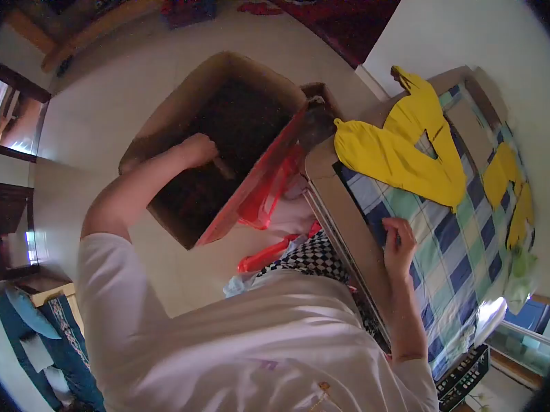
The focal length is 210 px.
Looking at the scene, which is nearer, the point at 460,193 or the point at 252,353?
the point at 252,353

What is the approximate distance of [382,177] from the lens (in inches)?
14.98

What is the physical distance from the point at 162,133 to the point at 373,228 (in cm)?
46.5

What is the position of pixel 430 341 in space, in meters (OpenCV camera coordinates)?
(0.434, 0.379, 0.374)

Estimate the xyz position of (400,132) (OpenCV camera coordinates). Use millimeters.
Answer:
(276, -162, 386)

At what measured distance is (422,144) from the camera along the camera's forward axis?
15.28 inches

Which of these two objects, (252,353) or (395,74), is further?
(395,74)

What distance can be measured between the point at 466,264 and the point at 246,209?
2.232 ft

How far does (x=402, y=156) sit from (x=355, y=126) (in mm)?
122

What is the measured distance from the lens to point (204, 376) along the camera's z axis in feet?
0.433

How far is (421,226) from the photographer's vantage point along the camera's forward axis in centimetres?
37.6

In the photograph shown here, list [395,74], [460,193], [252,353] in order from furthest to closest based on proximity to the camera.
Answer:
[395,74], [460,193], [252,353]

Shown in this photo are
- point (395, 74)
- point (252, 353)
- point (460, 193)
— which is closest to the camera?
point (252, 353)

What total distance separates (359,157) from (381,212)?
118 millimetres

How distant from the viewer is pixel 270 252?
101.4cm

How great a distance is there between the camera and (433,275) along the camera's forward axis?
379mm

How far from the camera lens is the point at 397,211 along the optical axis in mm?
380

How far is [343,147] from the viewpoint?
378 mm

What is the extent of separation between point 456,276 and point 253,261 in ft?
2.818

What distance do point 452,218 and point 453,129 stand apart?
0.245m

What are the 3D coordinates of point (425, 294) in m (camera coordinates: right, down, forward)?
(0.359, 0.210, 0.375)

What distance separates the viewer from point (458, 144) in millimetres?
385
